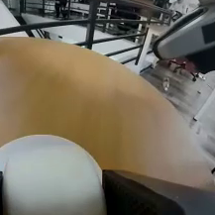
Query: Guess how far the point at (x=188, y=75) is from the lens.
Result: Estimated at 290.4 cm.
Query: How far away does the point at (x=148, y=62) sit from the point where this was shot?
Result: The depth is 260.7 cm.
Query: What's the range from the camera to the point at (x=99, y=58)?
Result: Depth: 48.9 cm.
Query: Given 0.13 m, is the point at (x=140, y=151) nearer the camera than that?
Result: no
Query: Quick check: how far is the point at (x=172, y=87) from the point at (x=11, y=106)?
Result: Just about 244.7 cm.
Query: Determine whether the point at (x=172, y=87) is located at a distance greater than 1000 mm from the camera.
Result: yes
